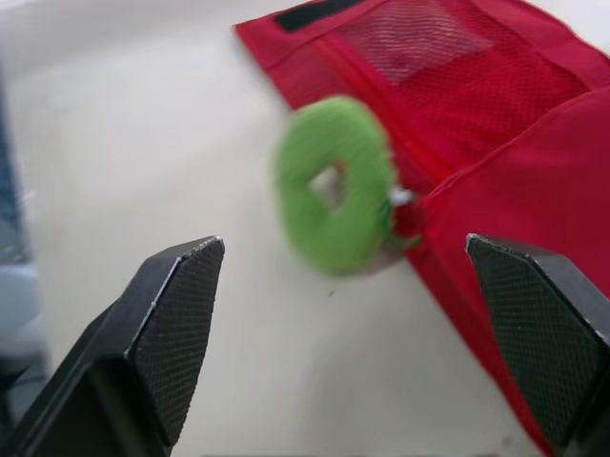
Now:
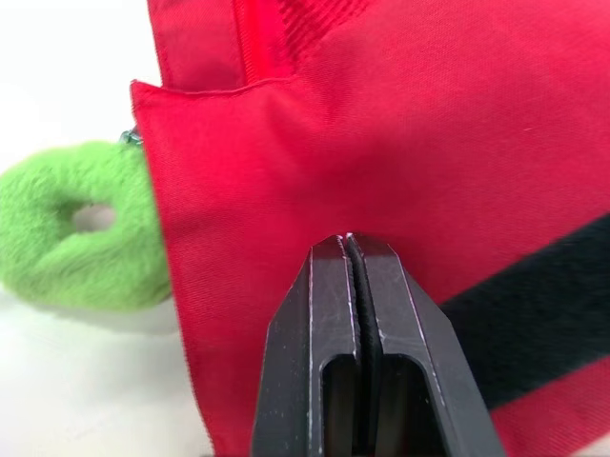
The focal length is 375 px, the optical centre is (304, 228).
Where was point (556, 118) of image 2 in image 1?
out of view
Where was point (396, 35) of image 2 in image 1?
out of view
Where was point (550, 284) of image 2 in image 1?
out of view
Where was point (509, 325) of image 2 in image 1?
out of view
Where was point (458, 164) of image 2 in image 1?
out of view
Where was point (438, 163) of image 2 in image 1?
out of view
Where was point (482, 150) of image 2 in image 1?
out of view
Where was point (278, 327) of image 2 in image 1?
on the gripper
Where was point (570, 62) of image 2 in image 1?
out of view
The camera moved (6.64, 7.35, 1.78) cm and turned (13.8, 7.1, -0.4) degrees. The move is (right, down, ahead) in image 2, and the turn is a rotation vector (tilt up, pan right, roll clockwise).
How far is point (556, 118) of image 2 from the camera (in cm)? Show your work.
In image 1: out of view, so can't triangulate
Estimated depth ~ 9.3 cm
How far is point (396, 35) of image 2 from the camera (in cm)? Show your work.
In image 1: out of view, so can't triangulate
Estimated depth ~ 10.1 cm
